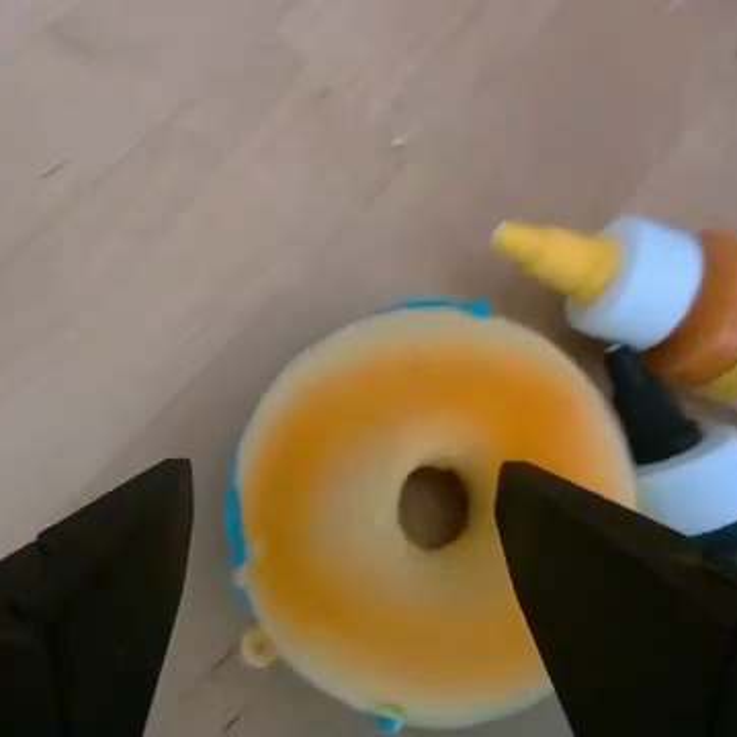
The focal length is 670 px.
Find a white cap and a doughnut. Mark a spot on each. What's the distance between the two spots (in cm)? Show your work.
White cap: at (637, 310), depth ~ 14.5 cm
Doughnut: at (432, 392), depth ~ 13.2 cm
Offset across the image ~ 5.1 cm
Depth offset = 14.5 - 13.2 = 1.3 cm
Distance = sqrt(offset across the image**2 + depth offset**2) = sqrt(5.1**2 + 1.3**2) = 5.3 cm
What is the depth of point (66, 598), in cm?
6.2
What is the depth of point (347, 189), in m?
0.165
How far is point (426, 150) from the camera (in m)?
0.170
